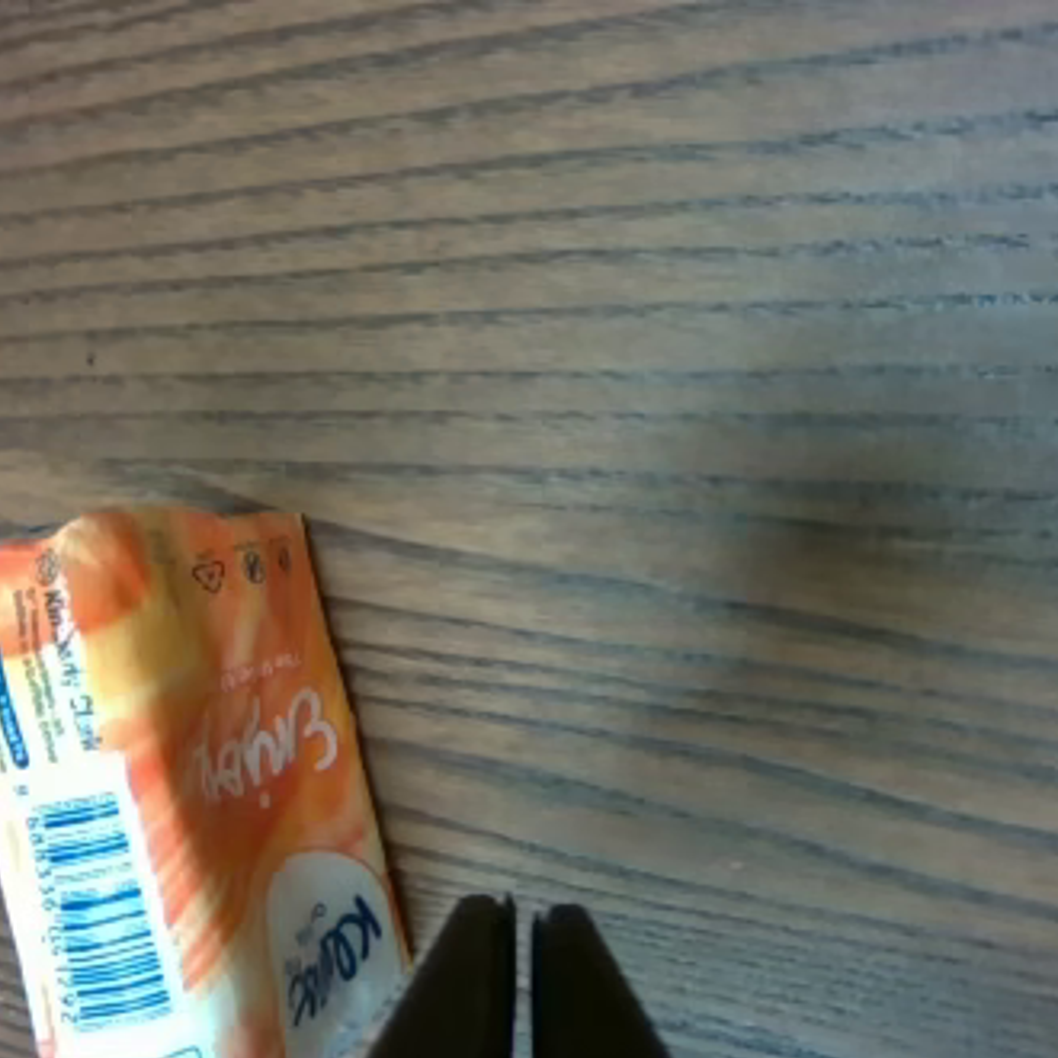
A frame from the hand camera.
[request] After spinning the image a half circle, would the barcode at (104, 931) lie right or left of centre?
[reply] Right
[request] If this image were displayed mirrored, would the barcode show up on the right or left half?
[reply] Right
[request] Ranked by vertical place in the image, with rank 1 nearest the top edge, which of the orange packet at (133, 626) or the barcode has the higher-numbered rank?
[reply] The barcode
